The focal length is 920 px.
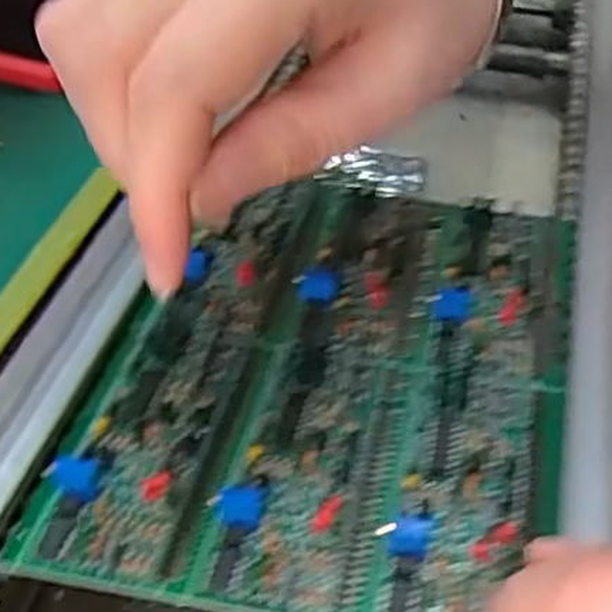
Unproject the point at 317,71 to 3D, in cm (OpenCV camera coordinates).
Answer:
(0.3, -4.9, 19.6)

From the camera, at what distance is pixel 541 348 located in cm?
27.0

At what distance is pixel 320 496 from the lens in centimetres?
23.0

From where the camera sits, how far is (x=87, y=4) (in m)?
0.183

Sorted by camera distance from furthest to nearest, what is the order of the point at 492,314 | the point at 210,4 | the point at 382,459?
1. the point at 492,314
2. the point at 382,459
3. the point at 210,4

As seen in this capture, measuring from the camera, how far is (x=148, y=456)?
0.791 feet

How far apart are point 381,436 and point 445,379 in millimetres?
28

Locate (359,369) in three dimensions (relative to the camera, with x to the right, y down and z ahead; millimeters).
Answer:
(16, 18, 262)

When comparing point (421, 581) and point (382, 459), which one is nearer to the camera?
point (421, 581)

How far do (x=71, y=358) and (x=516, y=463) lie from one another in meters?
0.120

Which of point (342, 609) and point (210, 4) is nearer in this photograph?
point (210, 4)

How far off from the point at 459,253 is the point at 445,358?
0.049 metres

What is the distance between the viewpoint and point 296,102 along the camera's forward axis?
19.2 centimetres

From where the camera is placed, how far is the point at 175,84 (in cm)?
17.2

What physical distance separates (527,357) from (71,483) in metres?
0.130

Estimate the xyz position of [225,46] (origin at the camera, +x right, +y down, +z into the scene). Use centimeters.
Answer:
(-1.5, -4.8, 17.2)

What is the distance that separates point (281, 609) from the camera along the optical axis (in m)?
0.208

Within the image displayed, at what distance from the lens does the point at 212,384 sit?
25.9 centimetres

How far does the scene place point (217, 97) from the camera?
17.4cm

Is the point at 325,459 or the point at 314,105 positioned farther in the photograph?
the point at 325,459

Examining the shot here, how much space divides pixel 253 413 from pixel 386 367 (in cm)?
4.1

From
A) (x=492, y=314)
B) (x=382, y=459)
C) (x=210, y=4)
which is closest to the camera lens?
(x=210, y=4)
